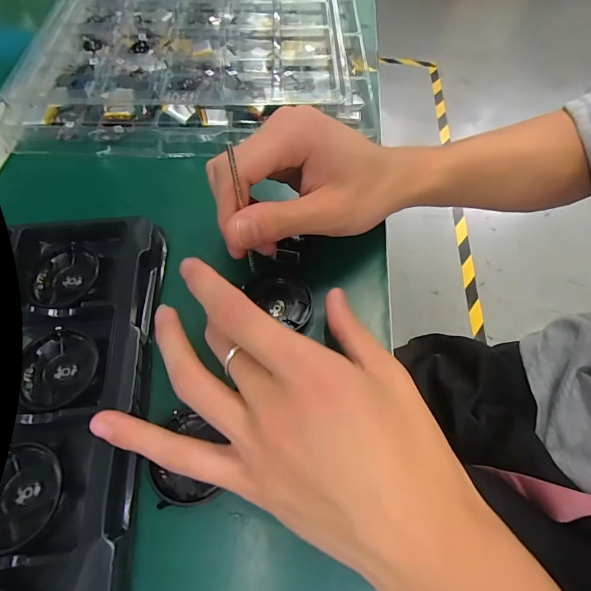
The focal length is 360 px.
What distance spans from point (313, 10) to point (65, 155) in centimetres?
29.2

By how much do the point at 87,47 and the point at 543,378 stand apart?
54.3 cm

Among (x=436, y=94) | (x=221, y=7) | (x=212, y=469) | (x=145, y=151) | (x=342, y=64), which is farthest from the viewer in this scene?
(x=436, y=94)

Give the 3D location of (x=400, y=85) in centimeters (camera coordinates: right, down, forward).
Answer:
(48.8, -98.1, 167.7)

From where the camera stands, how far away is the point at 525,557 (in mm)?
140

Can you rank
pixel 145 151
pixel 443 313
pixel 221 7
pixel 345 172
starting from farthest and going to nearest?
pixel 443 313 → pixel 221 7 → pixel 145 151 → pixel 345 172

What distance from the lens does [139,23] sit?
35.6 centimetres

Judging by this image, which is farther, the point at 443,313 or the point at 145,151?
the point at 443,313

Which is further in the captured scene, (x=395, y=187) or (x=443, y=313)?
(x=443, y=313)

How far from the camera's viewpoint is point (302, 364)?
0.142 meters

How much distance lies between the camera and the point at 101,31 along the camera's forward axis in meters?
0.351

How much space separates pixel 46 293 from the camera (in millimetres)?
222

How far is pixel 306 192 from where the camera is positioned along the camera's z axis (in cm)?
20.2

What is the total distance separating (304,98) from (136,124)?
0.145 meters

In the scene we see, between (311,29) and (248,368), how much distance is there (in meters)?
0.366

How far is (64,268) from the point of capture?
0.760 feet

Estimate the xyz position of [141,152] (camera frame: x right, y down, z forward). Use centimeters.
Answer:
(-12.5, -11.6, 29.2)

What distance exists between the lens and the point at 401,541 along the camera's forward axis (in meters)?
0.136

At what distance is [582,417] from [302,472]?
1.082ft

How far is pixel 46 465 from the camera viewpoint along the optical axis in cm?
18.0

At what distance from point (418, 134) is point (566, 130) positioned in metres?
1.440

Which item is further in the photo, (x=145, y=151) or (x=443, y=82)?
(x=443, y=82)

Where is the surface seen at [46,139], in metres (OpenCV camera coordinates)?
(-0.203, -0.128, 0.294)
